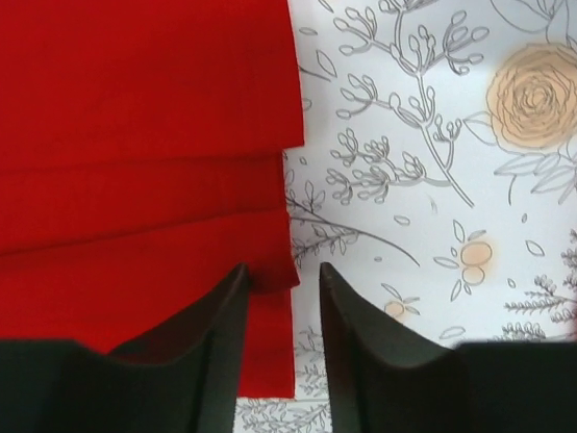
Input: depth of the point at (x=472, y=25)
Roughly is fine. Spell it out.
Output: Fifteen centimetres.
Input: Is the red t-shirt at pixel (x=110, y=101) more than 30 centimetres from where the picture was taken?
Output: Nope.
Input: distance from camera to the point at (x=78, y=75)? Roughly is fine. Spell it out.
Output: Fifteen centimetres.
